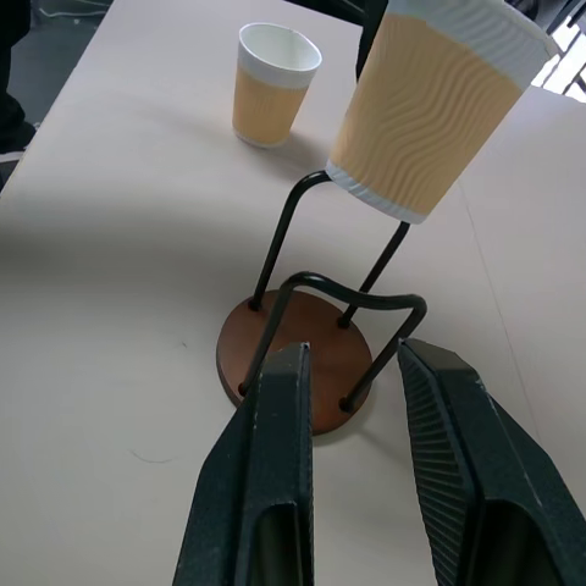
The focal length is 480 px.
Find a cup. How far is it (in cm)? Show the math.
Location: (272, 106)
Edges: (272, 146), (282, 27)
Size in the image = √((282 - 272)² + (146 - 27)²) = 119 px
Real size ≈ 9.8 cm
Distance = focal length · real size / size in the image = 480 · 9.8 / 119 = 39.5 cm
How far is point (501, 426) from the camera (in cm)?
6.9
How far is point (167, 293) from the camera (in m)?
0.313
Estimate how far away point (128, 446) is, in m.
0.253
